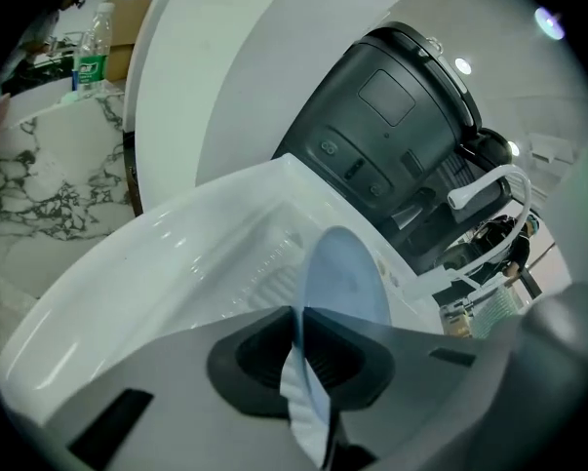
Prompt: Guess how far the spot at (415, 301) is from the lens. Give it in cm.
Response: 31.4

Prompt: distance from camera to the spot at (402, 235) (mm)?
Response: 633

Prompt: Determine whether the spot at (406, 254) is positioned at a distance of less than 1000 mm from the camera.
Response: yes

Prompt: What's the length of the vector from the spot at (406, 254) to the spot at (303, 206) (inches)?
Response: 26.5

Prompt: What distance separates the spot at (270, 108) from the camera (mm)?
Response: 188

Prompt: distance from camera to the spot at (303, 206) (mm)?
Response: 259

